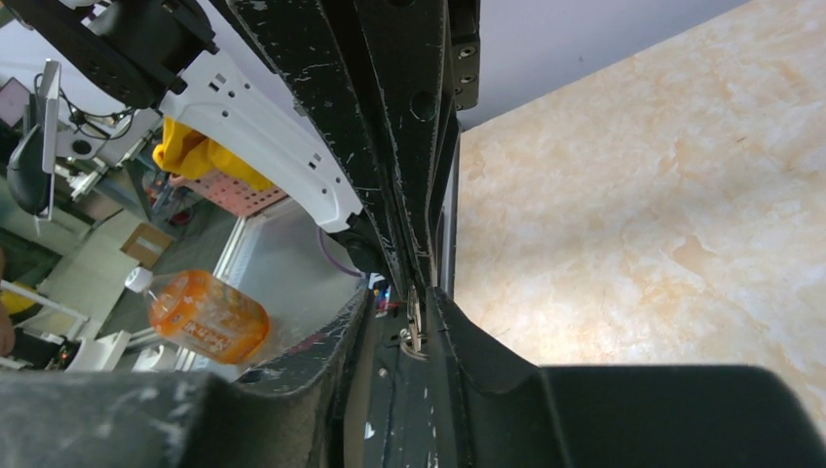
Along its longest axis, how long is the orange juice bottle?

Around 20.6 centimeters long.

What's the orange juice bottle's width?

Something like 10.1 centimeters.

